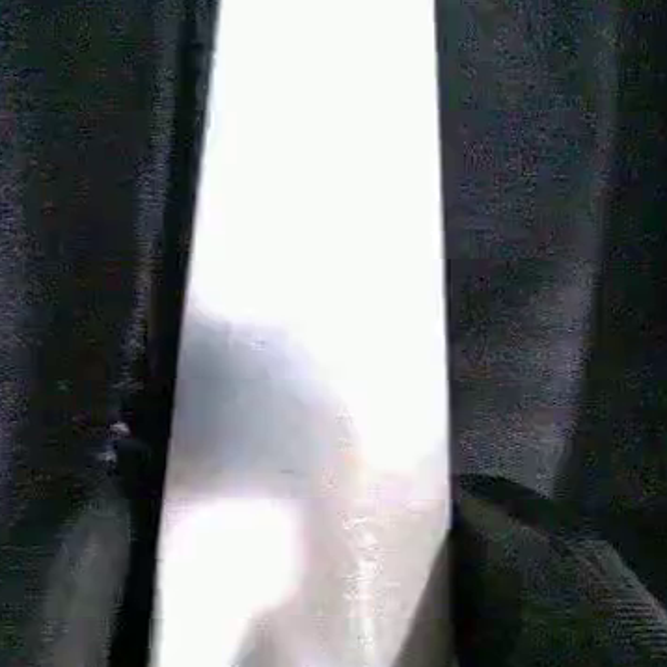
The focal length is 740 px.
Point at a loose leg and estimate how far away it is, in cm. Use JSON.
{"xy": [308, 274], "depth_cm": 9.6}
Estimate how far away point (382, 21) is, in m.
0.109
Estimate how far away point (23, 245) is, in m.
0.123
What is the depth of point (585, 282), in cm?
12.4
